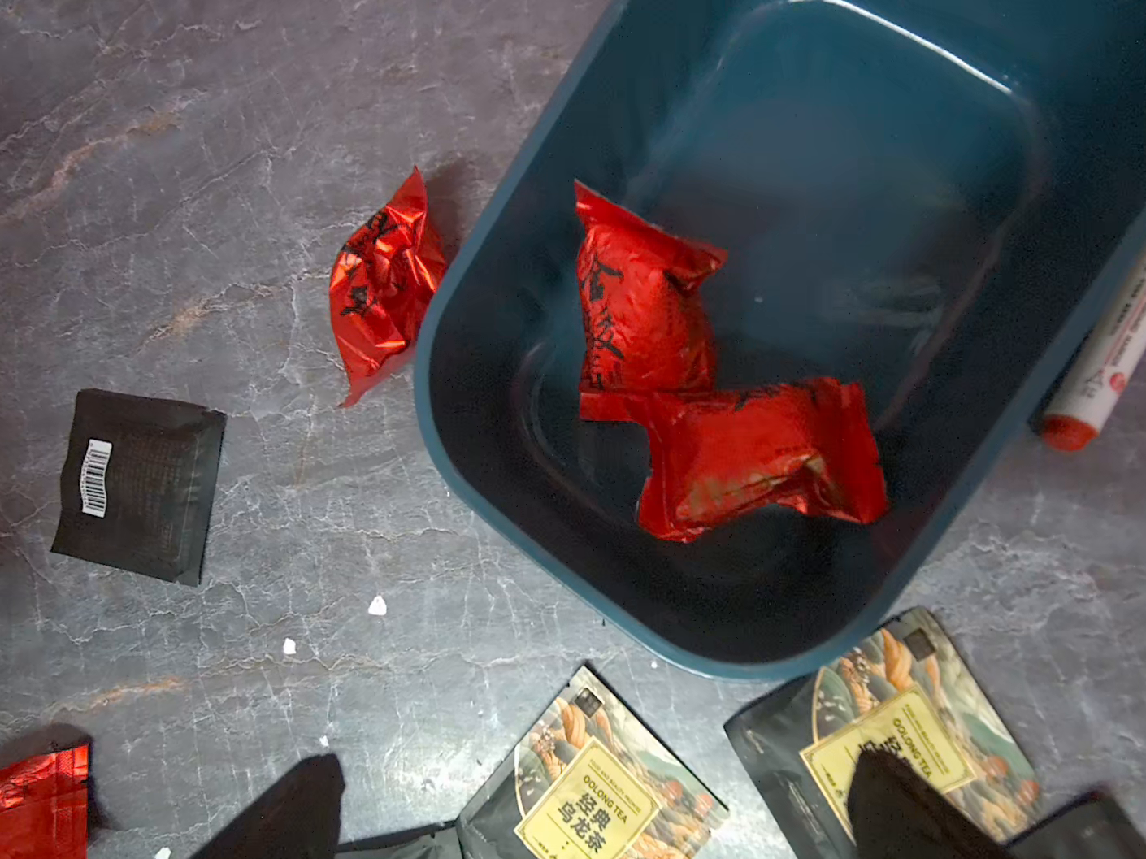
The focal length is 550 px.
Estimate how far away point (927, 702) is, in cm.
20.6
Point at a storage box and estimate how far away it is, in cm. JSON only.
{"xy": [462, 339], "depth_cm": 19.2}
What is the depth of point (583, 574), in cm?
16.9
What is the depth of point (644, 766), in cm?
22.6
